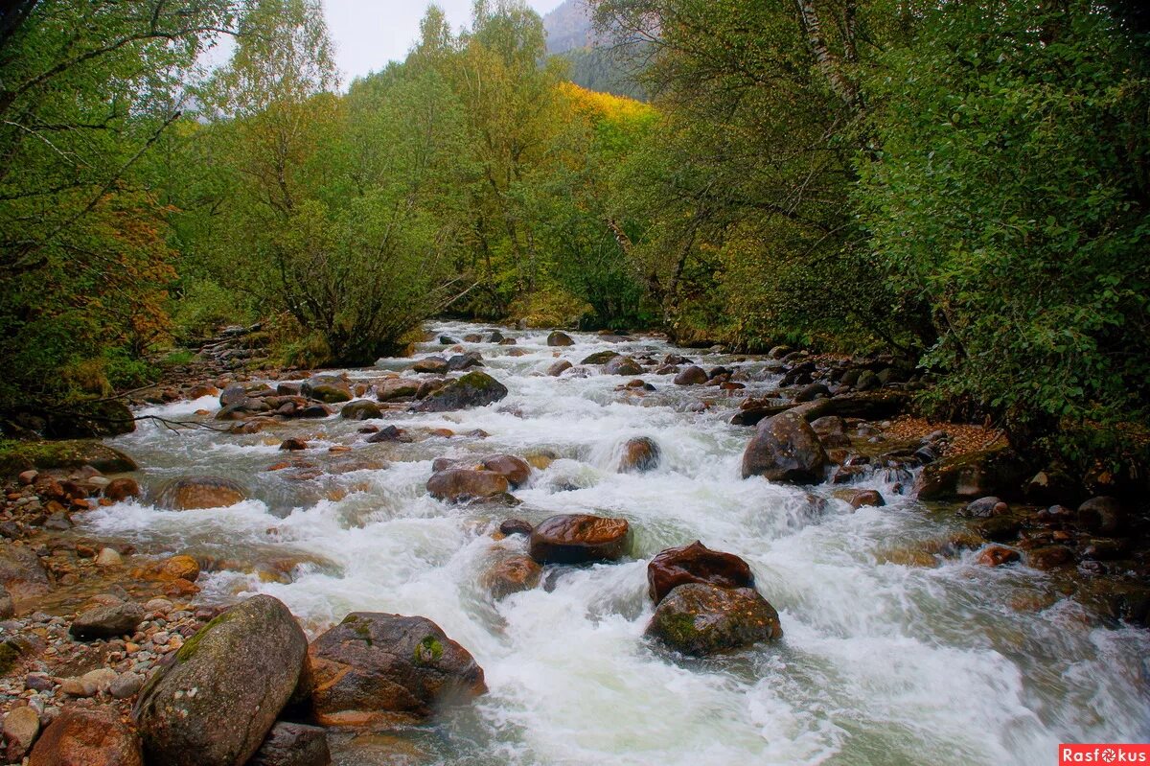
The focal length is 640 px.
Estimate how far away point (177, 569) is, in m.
6.152
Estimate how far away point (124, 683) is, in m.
4.180
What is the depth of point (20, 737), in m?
3.617
